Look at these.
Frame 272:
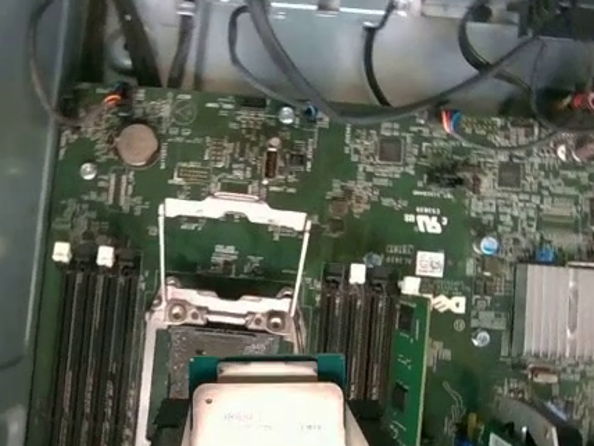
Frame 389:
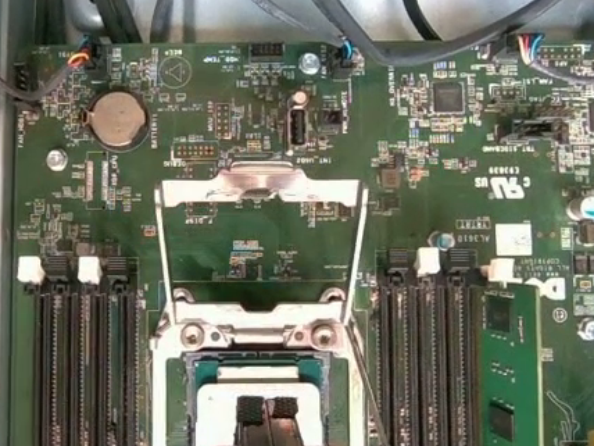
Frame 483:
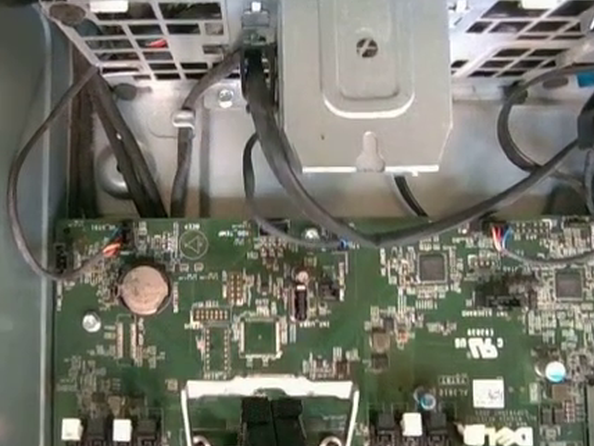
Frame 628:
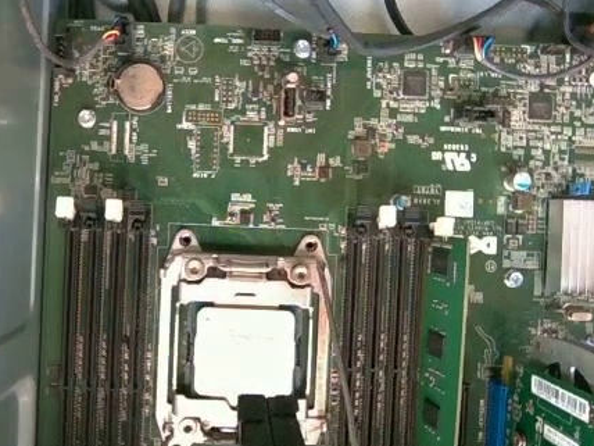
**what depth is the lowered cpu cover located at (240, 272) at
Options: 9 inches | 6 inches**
9 inches

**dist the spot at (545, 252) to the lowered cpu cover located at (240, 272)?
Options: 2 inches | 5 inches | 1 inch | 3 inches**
5 inches

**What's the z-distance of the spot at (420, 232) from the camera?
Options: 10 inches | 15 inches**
10 inches

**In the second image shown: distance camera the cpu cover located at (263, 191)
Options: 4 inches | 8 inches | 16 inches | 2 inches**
8 inches

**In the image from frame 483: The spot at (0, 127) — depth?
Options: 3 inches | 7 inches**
7 inches

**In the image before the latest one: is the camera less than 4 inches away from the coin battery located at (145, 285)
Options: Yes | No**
No

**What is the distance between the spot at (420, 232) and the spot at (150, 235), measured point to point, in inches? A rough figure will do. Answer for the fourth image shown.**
5 inches

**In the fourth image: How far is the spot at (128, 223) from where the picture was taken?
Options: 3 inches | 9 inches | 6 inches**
9 inches

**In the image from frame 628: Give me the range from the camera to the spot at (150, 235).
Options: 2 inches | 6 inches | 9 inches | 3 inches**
9 inches

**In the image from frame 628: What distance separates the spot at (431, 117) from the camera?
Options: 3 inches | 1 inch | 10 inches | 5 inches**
10 inches

